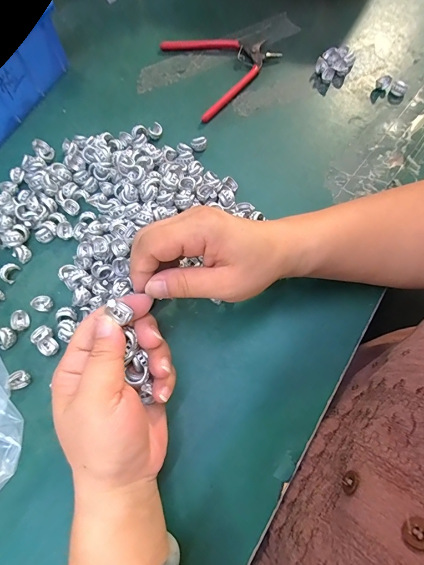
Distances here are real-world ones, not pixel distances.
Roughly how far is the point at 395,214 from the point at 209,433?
0.730ft

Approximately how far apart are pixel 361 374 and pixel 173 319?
172 mm

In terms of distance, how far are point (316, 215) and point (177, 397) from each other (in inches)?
7.11

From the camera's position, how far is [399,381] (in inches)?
8.05

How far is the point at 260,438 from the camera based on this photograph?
0.250 meters

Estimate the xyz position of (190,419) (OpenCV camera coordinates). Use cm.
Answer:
(-1.7, 10.9, 25.6)

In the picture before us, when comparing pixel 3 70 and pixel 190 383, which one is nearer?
pixel 190 383

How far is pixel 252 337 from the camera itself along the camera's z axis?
28.0 cm

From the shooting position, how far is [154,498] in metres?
0.199

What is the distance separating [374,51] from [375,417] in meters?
0.437

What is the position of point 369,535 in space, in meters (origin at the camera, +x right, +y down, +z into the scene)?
(0.076, 0.122, 0.155)

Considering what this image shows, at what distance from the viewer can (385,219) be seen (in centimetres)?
24.6

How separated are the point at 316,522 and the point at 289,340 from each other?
12.8cm

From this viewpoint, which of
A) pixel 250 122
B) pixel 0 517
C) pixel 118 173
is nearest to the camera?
pixel 0 517

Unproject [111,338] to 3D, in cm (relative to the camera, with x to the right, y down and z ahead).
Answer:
(-6.0, 3.4, 19.4)

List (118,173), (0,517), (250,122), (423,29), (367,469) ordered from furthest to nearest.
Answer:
(423,29) > (250,122) > (118,173) > (0,517) > (367,469)

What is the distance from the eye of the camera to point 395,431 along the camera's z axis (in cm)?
18.3

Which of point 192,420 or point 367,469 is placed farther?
point 192,420

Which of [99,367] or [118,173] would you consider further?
[118,173]

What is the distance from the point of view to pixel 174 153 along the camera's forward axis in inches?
13.68

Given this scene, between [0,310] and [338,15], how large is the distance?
0.549 metres

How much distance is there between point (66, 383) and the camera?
0.617 ft

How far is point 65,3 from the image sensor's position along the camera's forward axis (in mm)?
454
